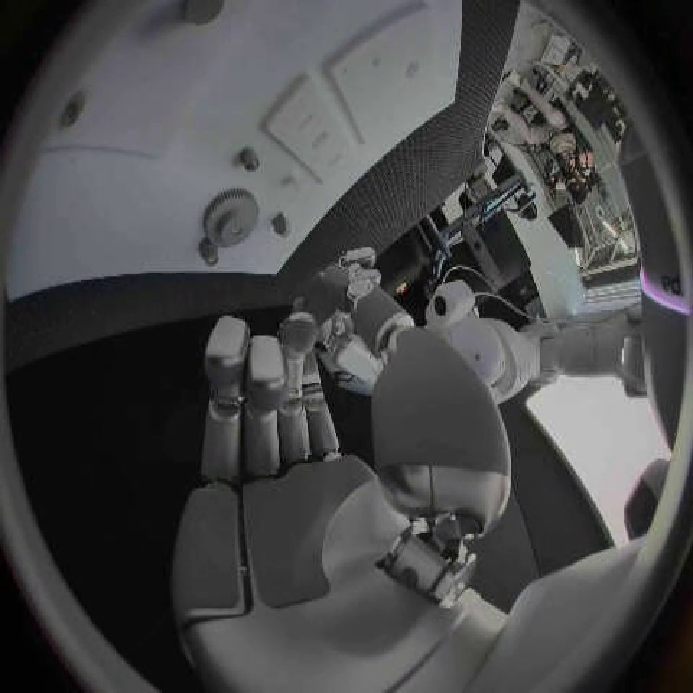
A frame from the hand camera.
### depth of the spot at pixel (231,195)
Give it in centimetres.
Roughly 14.8cm

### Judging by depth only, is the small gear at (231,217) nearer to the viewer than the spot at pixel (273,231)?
Yes

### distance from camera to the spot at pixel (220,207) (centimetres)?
Roughly 14.6cm

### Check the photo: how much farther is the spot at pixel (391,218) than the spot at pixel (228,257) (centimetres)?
Roughly 22.5cm

